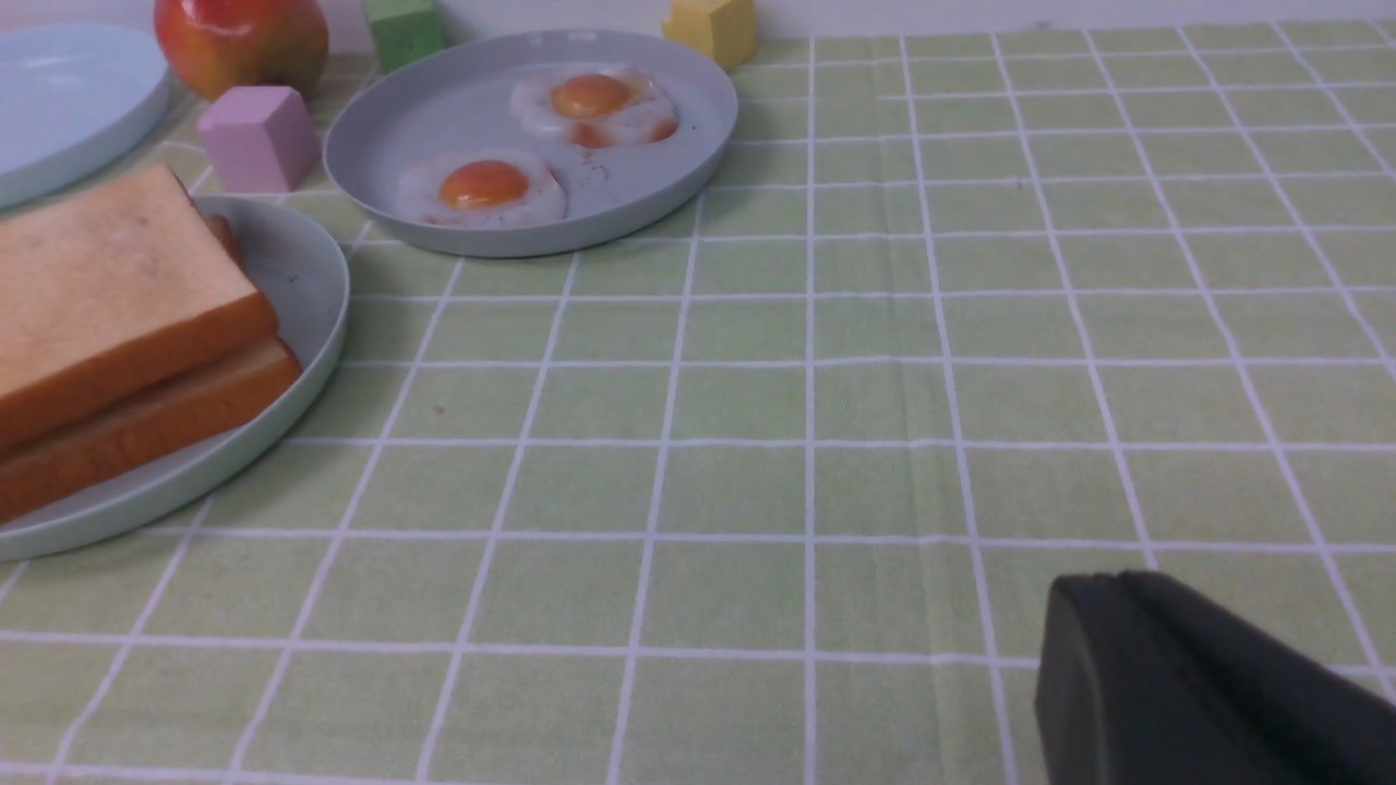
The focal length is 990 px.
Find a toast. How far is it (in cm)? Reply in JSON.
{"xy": [201, 405], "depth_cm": 32.9}
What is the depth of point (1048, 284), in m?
0.375
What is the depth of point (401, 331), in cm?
37.7
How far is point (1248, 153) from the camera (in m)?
0.432
